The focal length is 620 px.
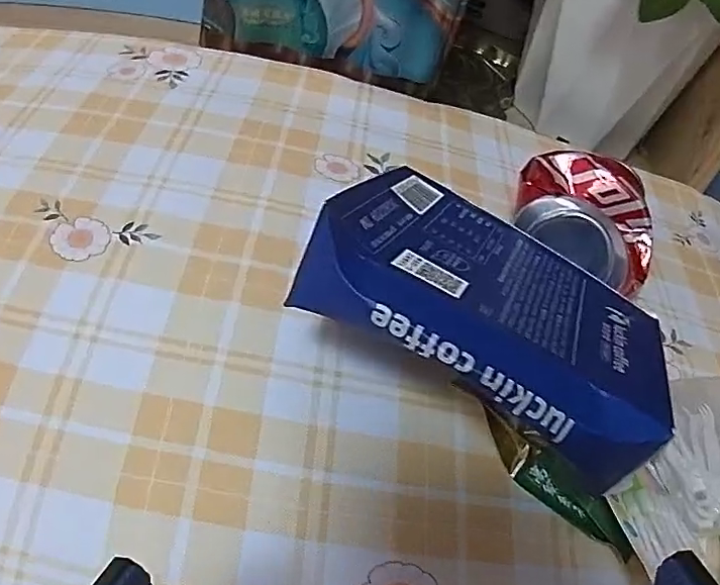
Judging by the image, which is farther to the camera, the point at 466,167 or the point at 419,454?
the point at 466,167

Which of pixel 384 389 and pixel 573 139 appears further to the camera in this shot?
pixel 573 139

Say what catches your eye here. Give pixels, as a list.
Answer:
- green wrapper (571, 498)

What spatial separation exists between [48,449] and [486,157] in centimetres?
33.0

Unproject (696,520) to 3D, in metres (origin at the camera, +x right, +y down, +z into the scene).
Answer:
(0.153, 0.100, 0.239)

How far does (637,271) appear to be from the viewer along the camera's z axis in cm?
34.9

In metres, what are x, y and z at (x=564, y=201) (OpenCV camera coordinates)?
(0.105, -0.049, 0.309)

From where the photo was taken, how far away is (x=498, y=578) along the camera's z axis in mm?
217

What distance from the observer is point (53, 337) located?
0.241 meters

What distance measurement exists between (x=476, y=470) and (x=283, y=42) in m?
0.358

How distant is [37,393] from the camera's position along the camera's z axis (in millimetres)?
221

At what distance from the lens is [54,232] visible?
0.279 metres

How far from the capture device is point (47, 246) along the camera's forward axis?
27.3 centimetres

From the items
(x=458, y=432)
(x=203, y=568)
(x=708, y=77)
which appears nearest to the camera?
(x=203, y=568)

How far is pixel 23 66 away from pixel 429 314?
358mm

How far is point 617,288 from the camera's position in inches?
12.02

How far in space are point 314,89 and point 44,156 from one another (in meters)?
0.192

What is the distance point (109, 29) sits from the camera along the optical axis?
0.485 m
